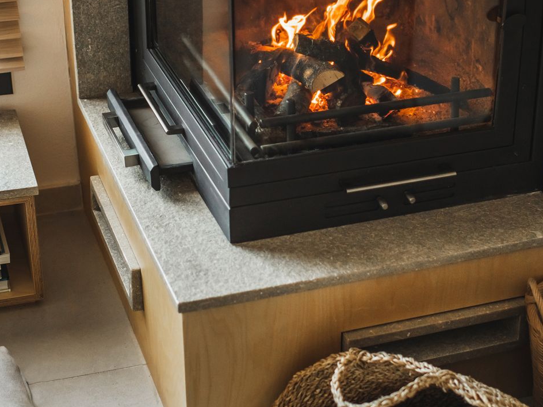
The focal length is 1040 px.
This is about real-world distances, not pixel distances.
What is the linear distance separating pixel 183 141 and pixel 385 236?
0.52m

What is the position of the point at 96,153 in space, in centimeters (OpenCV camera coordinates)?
(-44, -12, 257)

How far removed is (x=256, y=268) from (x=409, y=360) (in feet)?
1.05

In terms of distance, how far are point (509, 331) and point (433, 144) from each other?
0.43 metres

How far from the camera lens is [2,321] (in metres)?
2.49

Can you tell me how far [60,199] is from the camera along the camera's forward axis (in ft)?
9.64

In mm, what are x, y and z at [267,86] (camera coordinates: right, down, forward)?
(-8, -229, 2022)

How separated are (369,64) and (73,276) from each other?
103 cm

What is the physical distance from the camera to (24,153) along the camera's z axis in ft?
8.35

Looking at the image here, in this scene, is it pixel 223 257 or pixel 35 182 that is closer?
pixel 223 257

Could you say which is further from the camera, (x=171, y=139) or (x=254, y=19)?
(x=171, y=139)

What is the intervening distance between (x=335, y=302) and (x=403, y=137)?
0.36 m

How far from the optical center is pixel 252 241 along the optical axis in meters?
2.05

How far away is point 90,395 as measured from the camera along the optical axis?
88.7 inches

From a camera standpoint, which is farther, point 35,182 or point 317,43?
point 35,182

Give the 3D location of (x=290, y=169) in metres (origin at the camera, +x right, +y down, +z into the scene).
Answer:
(0.04, -0.07, 2.00)

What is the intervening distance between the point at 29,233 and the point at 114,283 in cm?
28

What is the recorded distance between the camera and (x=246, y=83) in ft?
6.55

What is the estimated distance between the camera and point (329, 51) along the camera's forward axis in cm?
203

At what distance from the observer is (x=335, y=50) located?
80.0 inches

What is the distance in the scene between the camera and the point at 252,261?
1.98 m
